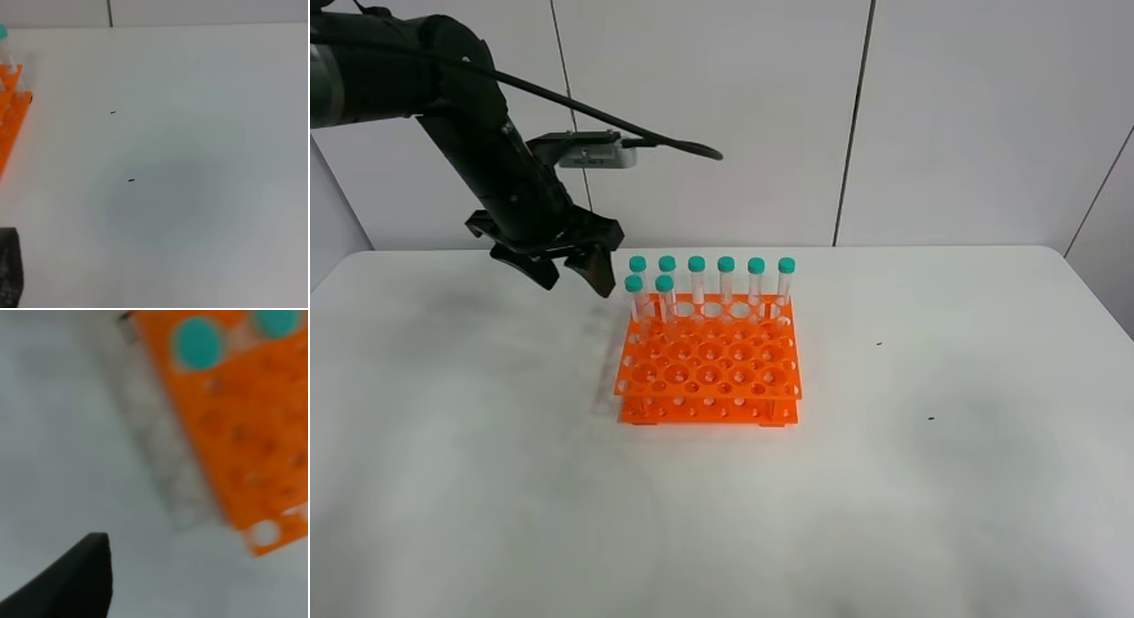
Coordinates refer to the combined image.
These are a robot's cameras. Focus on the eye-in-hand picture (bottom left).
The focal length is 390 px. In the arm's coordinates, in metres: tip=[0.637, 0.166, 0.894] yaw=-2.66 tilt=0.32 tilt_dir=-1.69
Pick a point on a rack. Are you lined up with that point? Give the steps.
Rack: pixel (289, 423)
Spot straight below the gripper: (170, 475)
Gap right in the image ≈ 0.070 m
Gap up in the image ≈ 0.038 m
Image right, in the arm's axes = (cos(yaw), sin(yaw)) = (cos(-2.66), sin(-2.66)) = (-0.886, -0.463)
Image up, in the arm's axes = (-sin(yaw), cos(yaw)) = (0.463, -0.886)
Move = gap right × image right + gap up × image up = 0.070 × (-0.886, -0.463) + 0.038 × (0.463, -0.886) = (-0.044, -0.066) m
Goal = tip + move = (0.637, 0.166) + (-0.044, -0.066) = (0.593, 0.100) m
Distance to move = √((-0.044)² + (-0.066)²) = 0.079 m
Lined up (within 0.02 m)? 0.079 ≥ 0.02, so no
